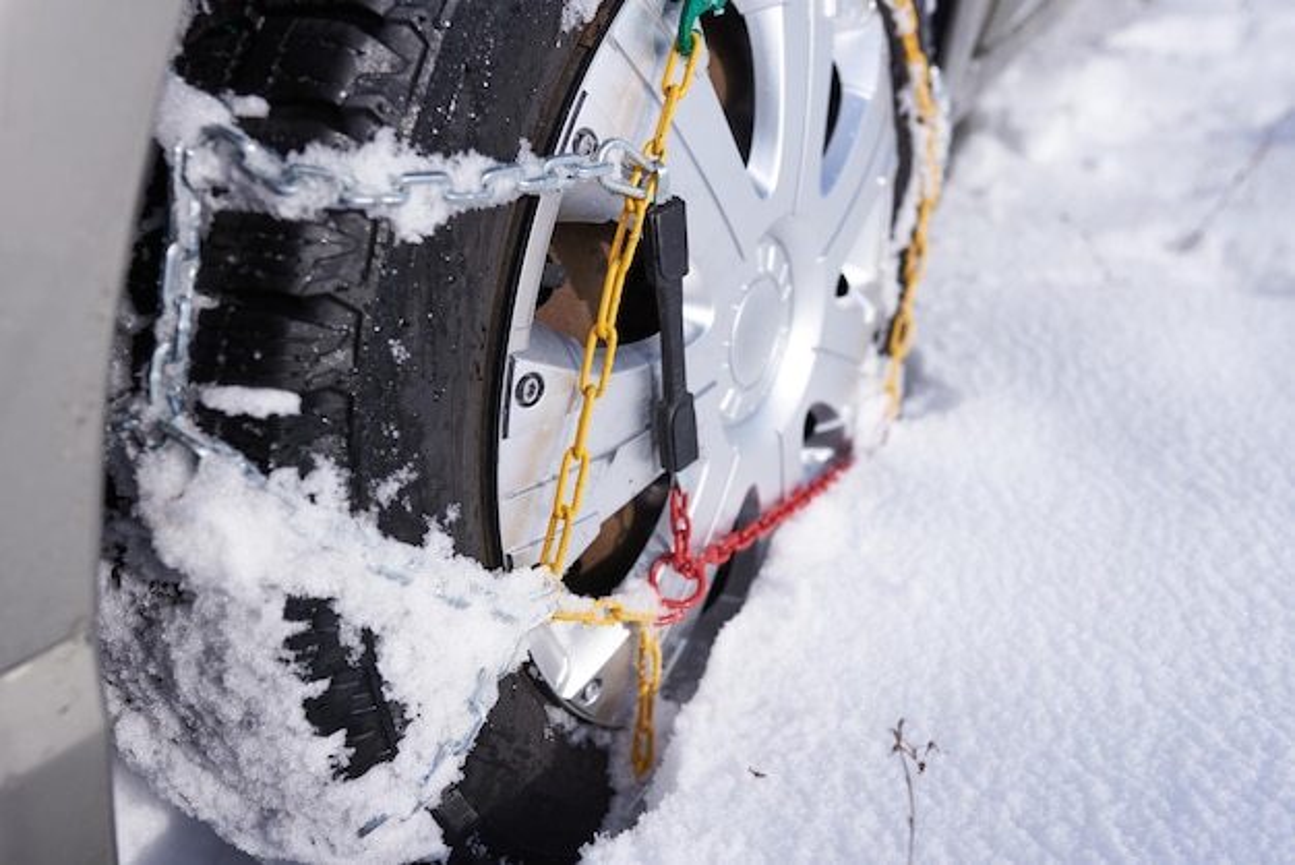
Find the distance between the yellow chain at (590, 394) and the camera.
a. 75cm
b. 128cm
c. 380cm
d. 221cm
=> a
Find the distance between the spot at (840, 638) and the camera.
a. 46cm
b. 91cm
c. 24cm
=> b
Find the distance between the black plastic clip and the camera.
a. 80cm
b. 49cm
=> a
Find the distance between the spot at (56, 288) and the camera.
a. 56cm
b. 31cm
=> a
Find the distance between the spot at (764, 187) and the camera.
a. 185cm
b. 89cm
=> b
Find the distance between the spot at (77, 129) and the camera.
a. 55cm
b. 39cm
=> a
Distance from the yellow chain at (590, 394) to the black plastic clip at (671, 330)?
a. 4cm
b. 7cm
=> b
